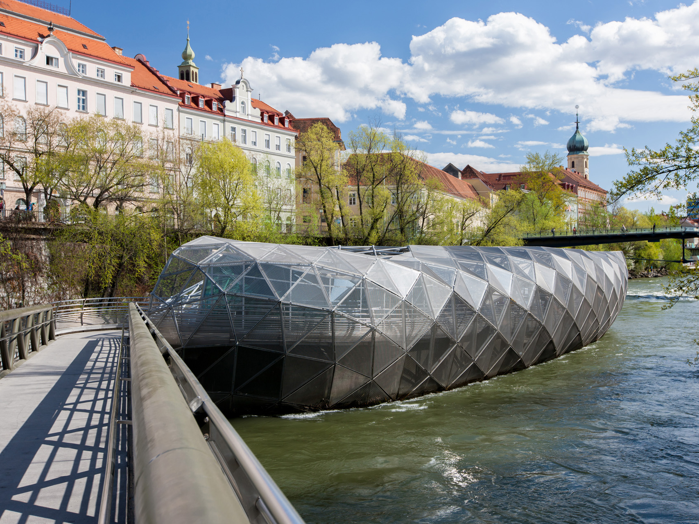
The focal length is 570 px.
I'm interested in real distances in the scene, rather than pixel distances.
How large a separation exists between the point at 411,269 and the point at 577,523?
1005cm

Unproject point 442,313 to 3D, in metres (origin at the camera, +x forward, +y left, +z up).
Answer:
(17.88, -2.89, -1.61)

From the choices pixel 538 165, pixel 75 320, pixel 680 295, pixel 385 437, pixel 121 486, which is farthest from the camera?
pixel 538 165

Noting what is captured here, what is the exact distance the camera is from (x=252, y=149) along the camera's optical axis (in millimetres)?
63524

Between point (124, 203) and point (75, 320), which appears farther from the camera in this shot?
point (124, 203)

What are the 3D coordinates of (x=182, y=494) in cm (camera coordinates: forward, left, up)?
(117, 34, -47)

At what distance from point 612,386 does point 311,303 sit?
10.7 m

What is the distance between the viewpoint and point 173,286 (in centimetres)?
1825

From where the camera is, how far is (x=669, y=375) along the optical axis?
20.4 meters

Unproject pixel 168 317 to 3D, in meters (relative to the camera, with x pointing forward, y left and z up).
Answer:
(16.33, 5.11, -1.57)

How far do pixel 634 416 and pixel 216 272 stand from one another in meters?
12.2

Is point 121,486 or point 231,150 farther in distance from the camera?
point 231,150

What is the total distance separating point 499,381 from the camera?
64.3 feet

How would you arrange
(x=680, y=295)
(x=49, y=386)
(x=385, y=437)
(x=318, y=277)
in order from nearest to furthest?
(x=49, y=386) < (x=680, y=295) < (x=385, y=437) < (x=318, y=277)

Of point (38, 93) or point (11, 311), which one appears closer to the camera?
point (11, 311)

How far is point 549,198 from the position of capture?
7285cm

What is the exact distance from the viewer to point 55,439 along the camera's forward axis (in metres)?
5.64

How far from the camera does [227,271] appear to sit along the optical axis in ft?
53.8

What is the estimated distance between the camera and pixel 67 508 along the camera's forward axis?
12.7 ft

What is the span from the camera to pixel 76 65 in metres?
47.7

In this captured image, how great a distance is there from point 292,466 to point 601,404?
981cm

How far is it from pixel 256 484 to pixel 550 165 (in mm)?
73315

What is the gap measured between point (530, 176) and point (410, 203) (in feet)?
104
